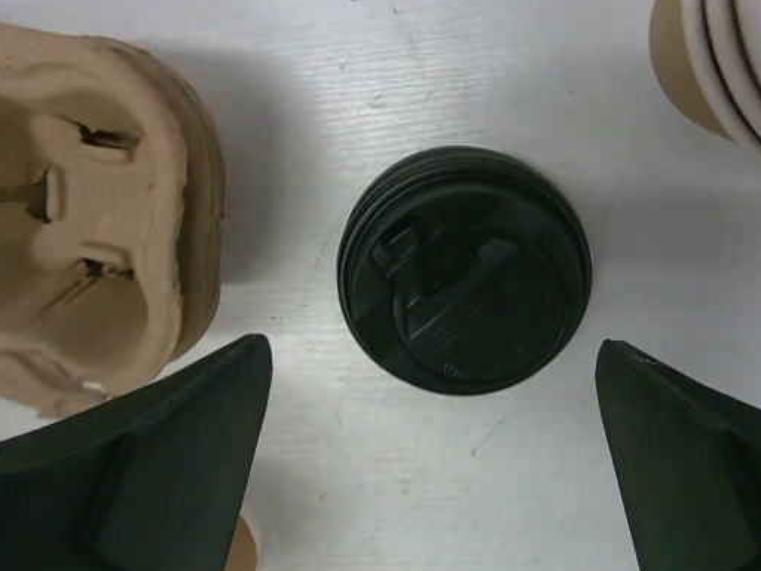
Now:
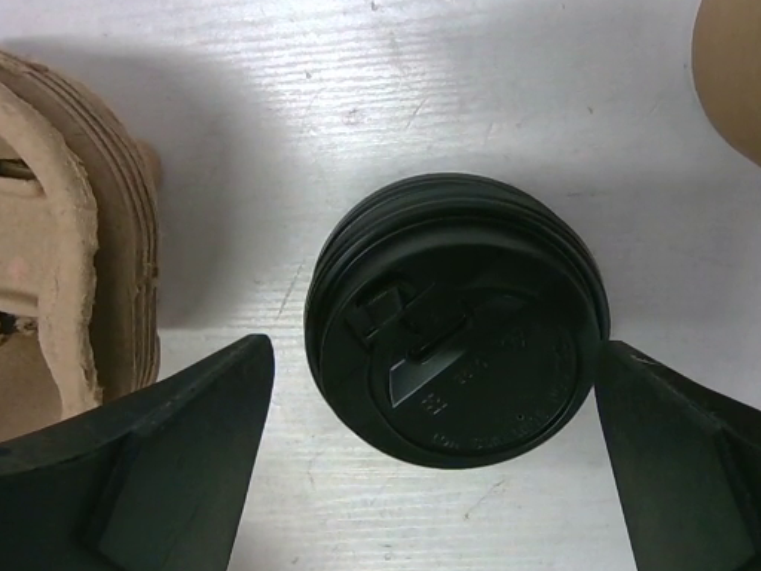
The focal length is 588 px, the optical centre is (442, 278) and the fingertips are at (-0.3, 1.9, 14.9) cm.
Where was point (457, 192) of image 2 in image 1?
[463, 156]
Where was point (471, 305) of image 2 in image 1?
[476, 246]
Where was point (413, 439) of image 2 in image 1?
[428, 368]
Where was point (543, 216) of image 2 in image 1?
[533, 175]
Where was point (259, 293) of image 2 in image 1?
[298, 251]
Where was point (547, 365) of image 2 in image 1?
[539, 301]
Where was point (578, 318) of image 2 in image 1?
[564, 260]
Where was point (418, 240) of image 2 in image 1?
[431, 191]
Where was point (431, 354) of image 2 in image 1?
[442, 291]
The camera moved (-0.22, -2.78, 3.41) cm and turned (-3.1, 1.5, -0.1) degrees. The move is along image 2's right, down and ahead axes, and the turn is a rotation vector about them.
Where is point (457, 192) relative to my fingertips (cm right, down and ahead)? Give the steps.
In image 1: (463, 156)
Lens distortion: small
With the camera's turn undone = (463, 156) rotated by (3.1, -1.5, 0.1) degrees = (448, 123)
Shift in y = 123 - 192 = -69 px
Pixels from centre = 123 - 278 = -155 px
Depth = (focal length * move down - pixels from centre * move ahead) / shift = (588 * (-2.78) - (-155) * 3.41) / (-69) = (-1634.64 - (-528.55)) / (-69) = -1106.09 / (-69) = 16.0 cm
Right of the camera = (x - centre x) * depth / focal length = (457 - 442) * 16.0 / 588 = 0.4 cm
Down from the camera = (y - centre y) * depth / focal length = (192 - 278) * 16.0 / 588 = -2.3 cm
Offset = (right, down, depth) - fingertips = (0.4, -2.3, 16.0) - (-0.3, 1.9, 14.9) = (0.7, -4.2, 1.1) cm
Is that point where the fingertips would close? no
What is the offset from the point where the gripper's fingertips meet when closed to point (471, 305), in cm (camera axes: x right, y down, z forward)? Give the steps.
In image 1: (476, 246)
Lens distortion: small
With the camera's turn undone = (476, 246) rotated by (3.1, -1.5, 0.1) degrees = (461, 214)
Shift in y = 214 - 305 = -91 px
Pixels from centre = 214 - 278 = -64 px
Depth = (focal length * move down - pixels from centre * move ahead) / shift = (588 * (-2.78) - (-64) * 3.41) / (-91) = (-1634.64 - (-218.24)) / (-91) = -1416.4 / (-91) = 15.6 cm
Right of the camera = (x - centre x) * depth / focal length = (471 - 442) * 15.6 / 588 = 0.8 cm
Down from the camera = (y - centre y) * depth / focal length = (305 - 278) * 15.6 / 588 = 0.7 cm
Offset = (right, down, depth) - fingertips = (0.8, 0.7, 15.6) - (-0.3, 1.9, 14.9) = (1.1, -1.2, 0.7) cm
Is that point where the fingertips would close? maybe
